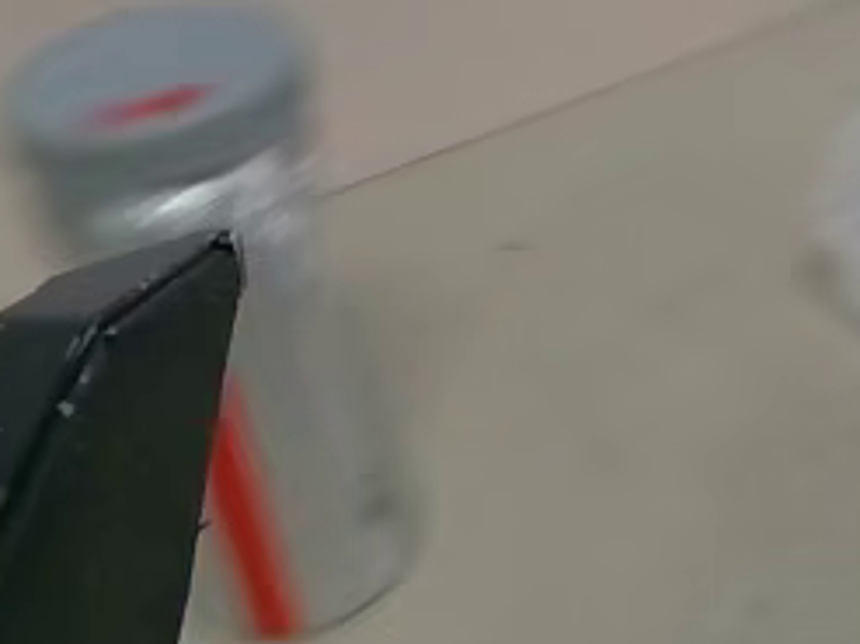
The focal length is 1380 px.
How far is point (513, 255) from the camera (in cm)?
32.8
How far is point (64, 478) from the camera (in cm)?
6.8
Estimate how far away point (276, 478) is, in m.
0.24
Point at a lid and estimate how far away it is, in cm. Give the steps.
Position in the image: (186, 88)
Edges: (5, 90), (304, 90)
Apparent size = 304 - 5 = 299 px
Physical size ~ 4.5 cm
Depth = focal length * physical size / apparent size = 1380 * 4.5 / 299 = 20.8 cm
